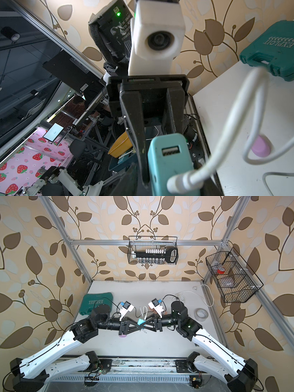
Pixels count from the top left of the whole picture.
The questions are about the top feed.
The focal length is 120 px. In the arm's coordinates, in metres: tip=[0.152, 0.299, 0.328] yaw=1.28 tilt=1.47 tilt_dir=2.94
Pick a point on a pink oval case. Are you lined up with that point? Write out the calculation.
Pink oval case: at (260, 147)
Where the gripper would land if lowered vertically: (164, 171)
Offset right in the picture ≈ 0.067 m
Offset up in the picture ≈ 0.158 m
Picture right, in the arm's axes = (cos(yaw), sin(yaw)) = (cos(1.28), sin(1.28)) = (0.287, 0.958)
Picture up, in the arm's axes = (-sin(yaw), cos(yaw)) = (-0.958, 0.287)
Move = offset right * picture right + offset up * picture up = 0.067 * (0.287, 0.958) + 0.158 * (-0.958, 0.287) = (-0.132, 0.110) m
Target = tip + move = (0.152, 0.299) + (-0.132, 0.110) = (0.020, 0.409) m
Distance to move = sqrt((-0.132)^2 + 0.110^2) = 0.172 m
Lined up (within 0.02 m)? 0.172 >= 0.02, so no
